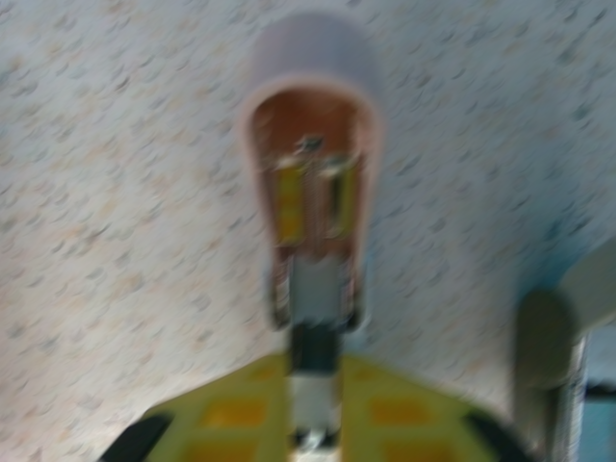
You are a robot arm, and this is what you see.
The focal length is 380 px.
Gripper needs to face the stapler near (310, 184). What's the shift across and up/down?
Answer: Left: 1 mm and up: 48 mm
